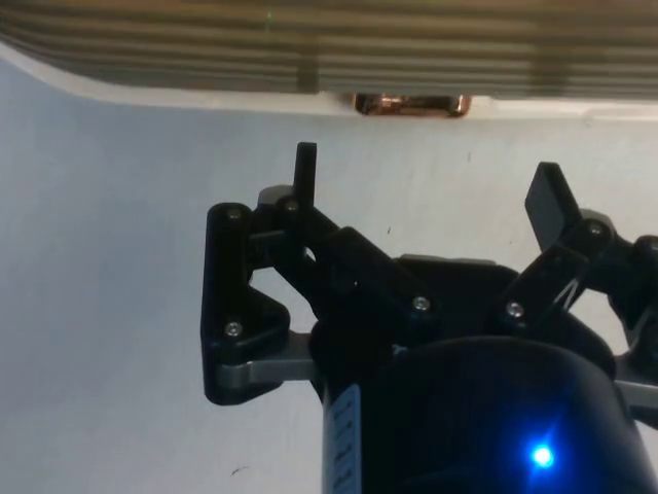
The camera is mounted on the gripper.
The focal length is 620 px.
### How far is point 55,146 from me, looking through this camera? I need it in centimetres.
I'd say 39 cm.

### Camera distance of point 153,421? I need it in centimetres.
Roughly 50 cm from the viewpoint.

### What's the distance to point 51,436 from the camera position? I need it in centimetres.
About 50 cm.

